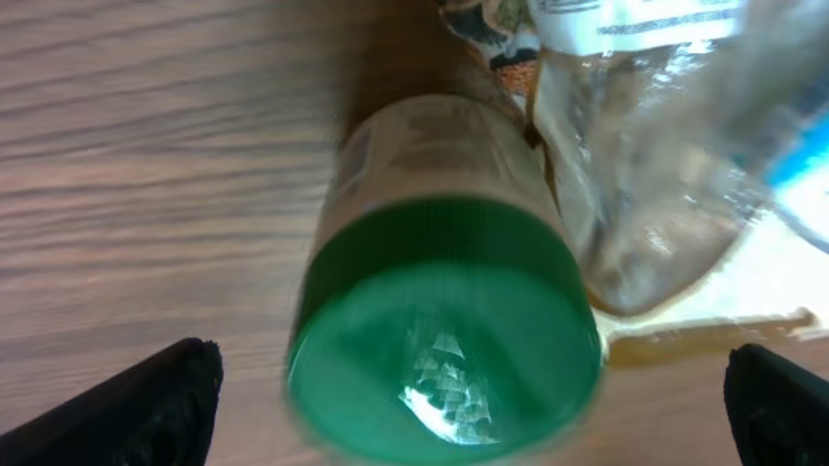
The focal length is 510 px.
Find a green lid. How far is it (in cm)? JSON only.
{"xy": [445, 355], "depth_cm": 9.5}
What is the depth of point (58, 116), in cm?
15.1
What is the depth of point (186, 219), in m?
0.17
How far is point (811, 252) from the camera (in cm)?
15.5
